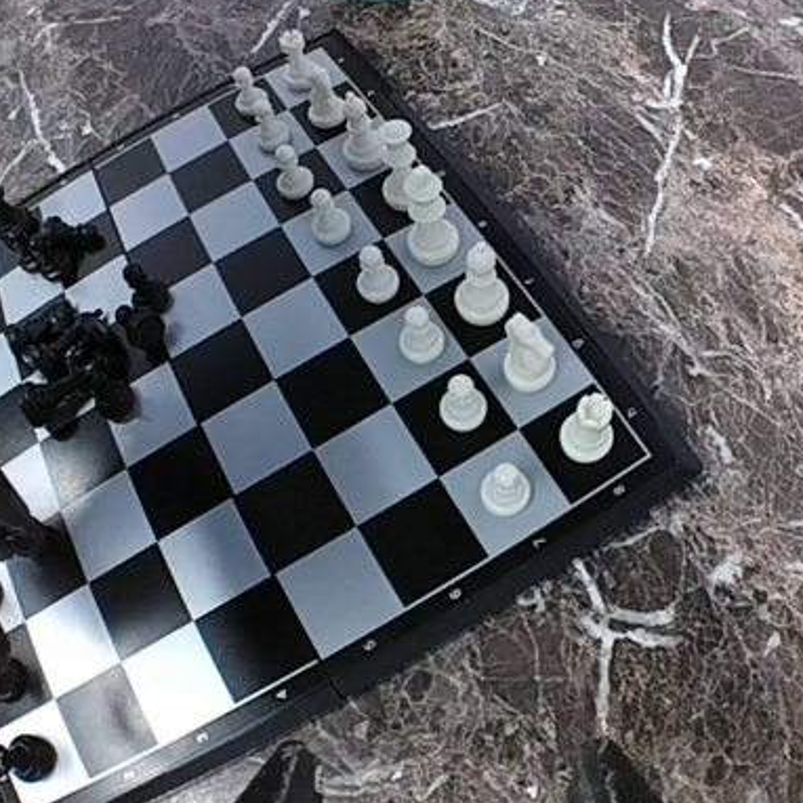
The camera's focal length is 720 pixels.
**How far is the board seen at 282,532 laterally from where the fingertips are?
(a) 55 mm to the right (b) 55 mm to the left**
(b) 55 mm to the left

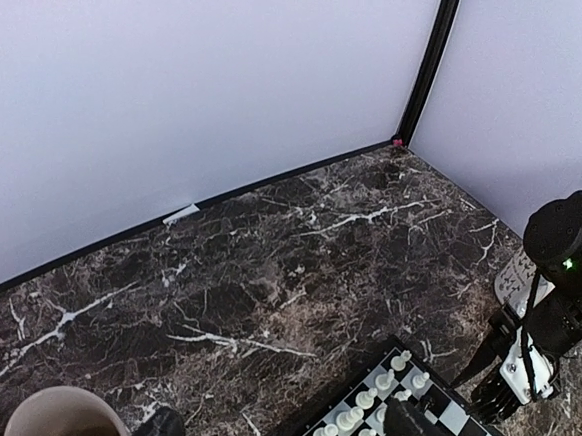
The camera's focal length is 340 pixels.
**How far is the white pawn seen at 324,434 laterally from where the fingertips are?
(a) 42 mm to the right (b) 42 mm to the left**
(a) 42 mm to the right

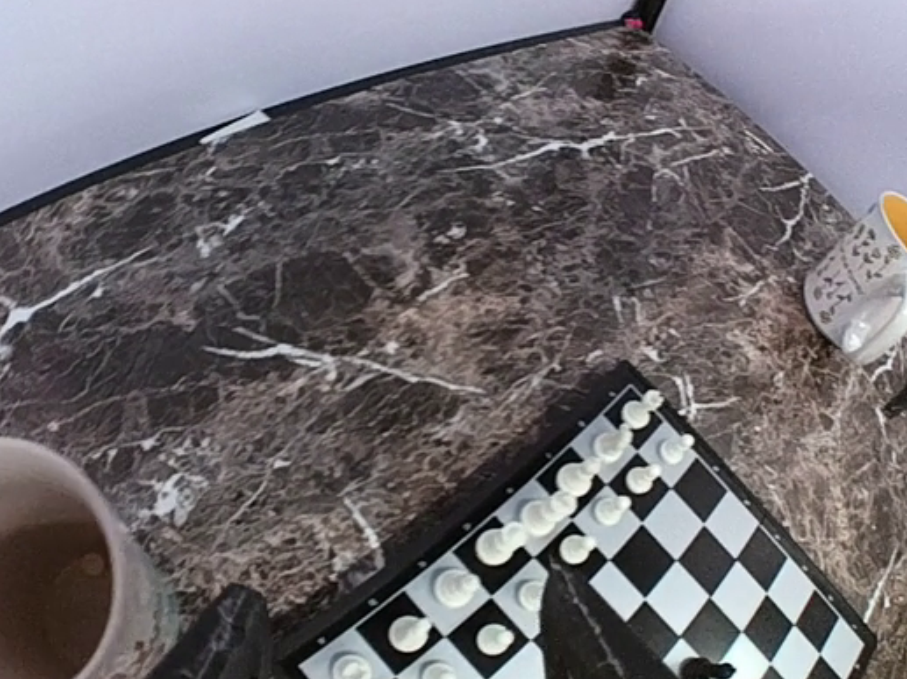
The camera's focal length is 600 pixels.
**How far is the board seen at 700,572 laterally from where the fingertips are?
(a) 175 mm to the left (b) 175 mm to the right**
(b) 175 mm to the right

